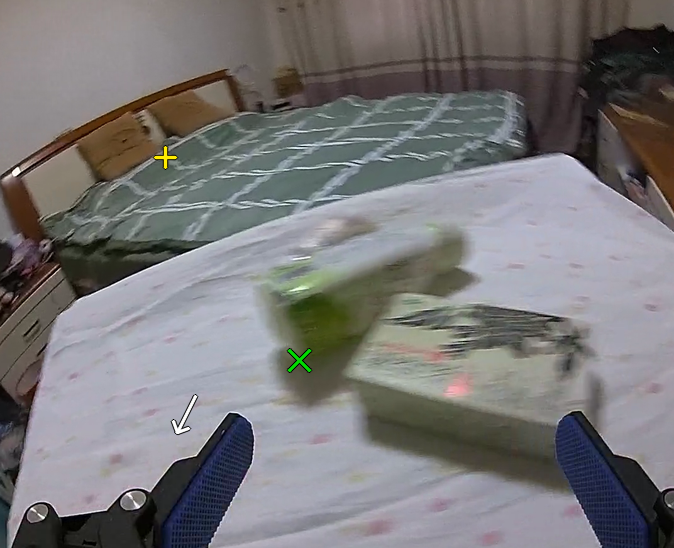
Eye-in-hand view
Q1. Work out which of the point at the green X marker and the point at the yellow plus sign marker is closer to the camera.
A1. The point at the green X marker is the nearer one.

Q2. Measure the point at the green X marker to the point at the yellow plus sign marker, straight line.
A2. Roughly 202.0cm in a straight line.

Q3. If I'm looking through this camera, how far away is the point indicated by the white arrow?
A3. Roughly 22.0cm from the viewpoint.

